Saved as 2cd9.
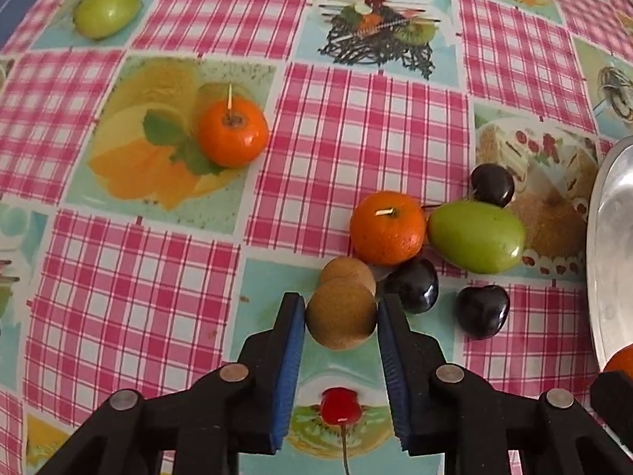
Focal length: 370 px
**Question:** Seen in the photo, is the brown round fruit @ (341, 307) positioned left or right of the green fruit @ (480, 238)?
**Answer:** left

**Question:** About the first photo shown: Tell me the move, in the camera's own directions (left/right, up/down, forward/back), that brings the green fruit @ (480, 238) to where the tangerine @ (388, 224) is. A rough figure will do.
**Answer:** 5 centimeters to the left, 1 centimeter up, 0 centimeters back

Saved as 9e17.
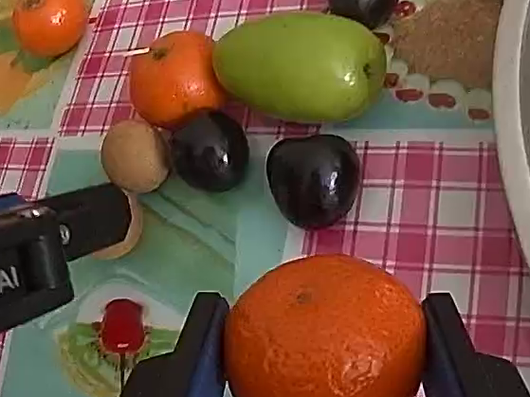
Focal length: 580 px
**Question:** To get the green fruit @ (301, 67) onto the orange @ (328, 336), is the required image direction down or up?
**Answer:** down

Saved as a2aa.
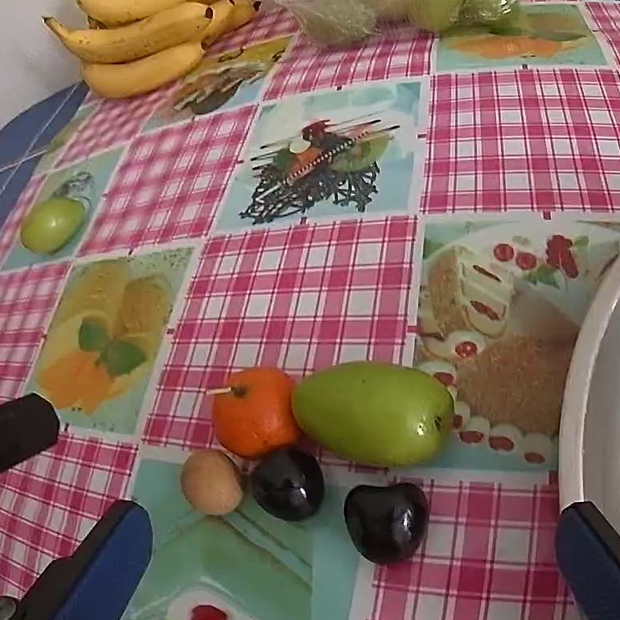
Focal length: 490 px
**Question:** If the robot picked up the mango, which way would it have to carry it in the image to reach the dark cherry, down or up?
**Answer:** down

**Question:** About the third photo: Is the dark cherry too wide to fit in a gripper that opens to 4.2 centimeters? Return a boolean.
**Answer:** false

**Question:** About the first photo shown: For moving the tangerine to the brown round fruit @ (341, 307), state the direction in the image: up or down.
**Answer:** down

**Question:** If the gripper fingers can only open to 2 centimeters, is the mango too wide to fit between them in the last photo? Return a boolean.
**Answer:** true

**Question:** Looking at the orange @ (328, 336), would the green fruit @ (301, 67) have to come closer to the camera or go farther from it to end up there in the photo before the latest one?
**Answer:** closer

